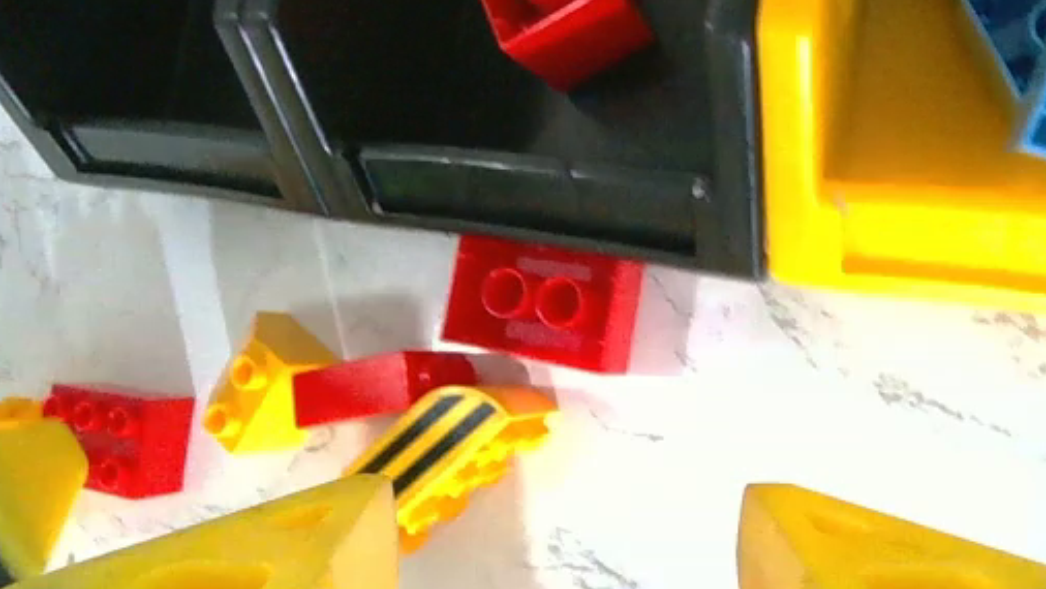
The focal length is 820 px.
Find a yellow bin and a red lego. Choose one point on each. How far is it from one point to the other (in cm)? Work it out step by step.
Yellow bin: at (902, 193), depth ~ 15.9 cm
Red lego: at (131, 430), depth ~ 25.8 cm
Offset in the image plane ~ 21.8 cm
Depth offset = 25.8 - 15.9 = 9.9 cm
Distance = sqrt(offset in the image plane**2 + depth offset**2) = sqrt(21.8**2 + 9.9**2) = 23.9 cm
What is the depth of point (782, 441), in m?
0.204
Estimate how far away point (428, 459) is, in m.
0.205
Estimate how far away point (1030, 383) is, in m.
0.185
